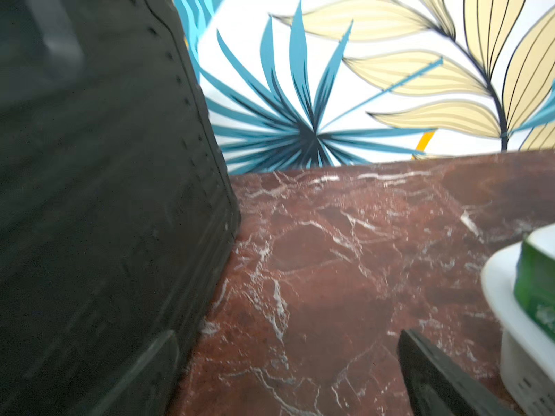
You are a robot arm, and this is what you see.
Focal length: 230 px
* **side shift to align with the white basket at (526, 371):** 6.3 inches right
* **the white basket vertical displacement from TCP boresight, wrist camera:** 2.9 inches down
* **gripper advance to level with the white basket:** 1.1 inches
